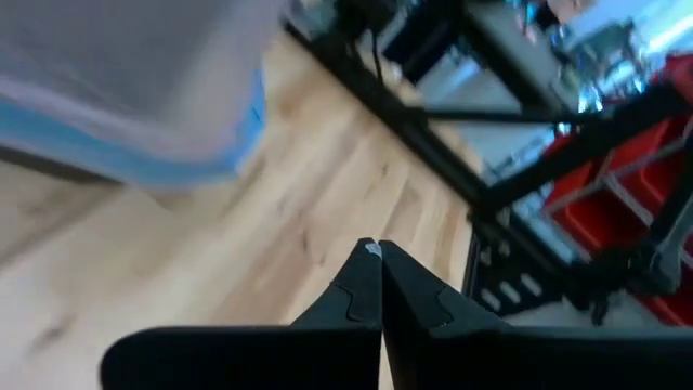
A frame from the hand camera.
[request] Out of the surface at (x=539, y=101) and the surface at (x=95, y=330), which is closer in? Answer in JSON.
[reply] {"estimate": "surface at (x=95, y=330)"}
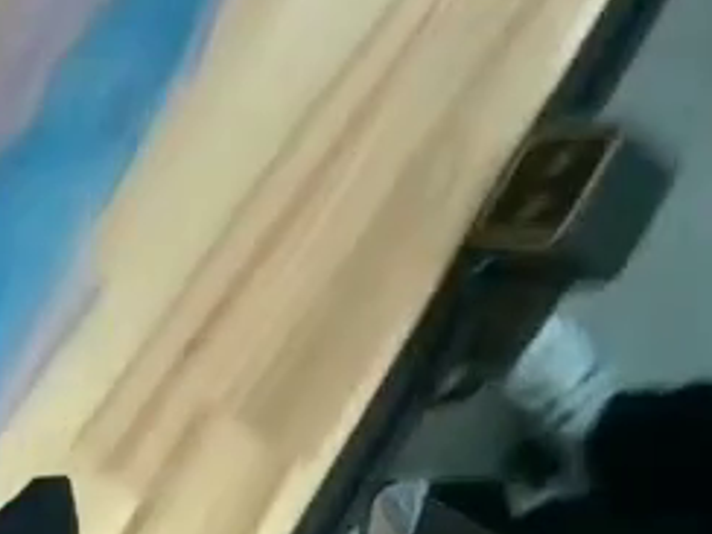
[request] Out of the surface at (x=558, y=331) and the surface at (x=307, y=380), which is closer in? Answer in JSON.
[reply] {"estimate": "surface at (x=307, y=380)"}
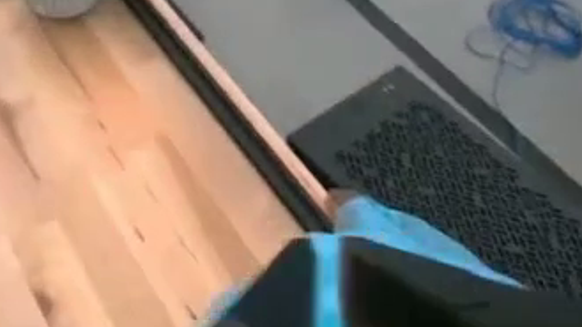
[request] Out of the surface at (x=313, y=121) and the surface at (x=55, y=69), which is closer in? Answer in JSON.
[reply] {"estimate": "surface at (x=55, y=69)"}
